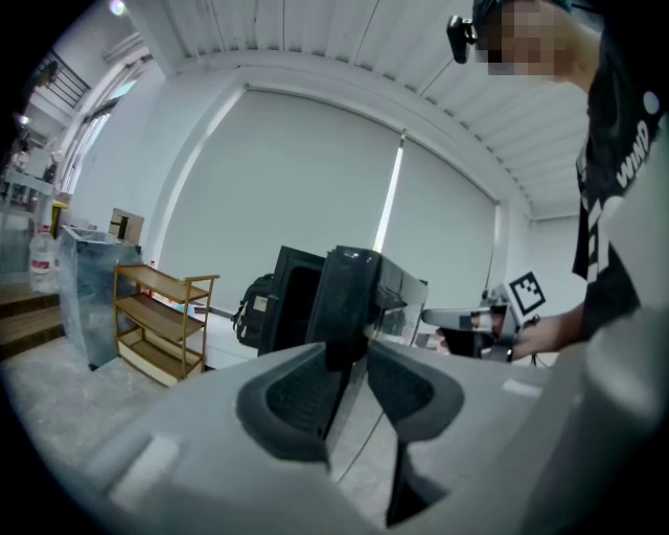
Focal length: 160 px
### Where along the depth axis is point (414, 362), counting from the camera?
0.06 metres

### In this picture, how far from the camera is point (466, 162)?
1.44 metres

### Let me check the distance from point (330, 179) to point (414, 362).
1.44 metres

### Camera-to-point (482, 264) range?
1.67 metres

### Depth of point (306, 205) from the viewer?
1.23 metres

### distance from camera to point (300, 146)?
1.19 metres

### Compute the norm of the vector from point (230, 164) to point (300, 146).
0.63 metres

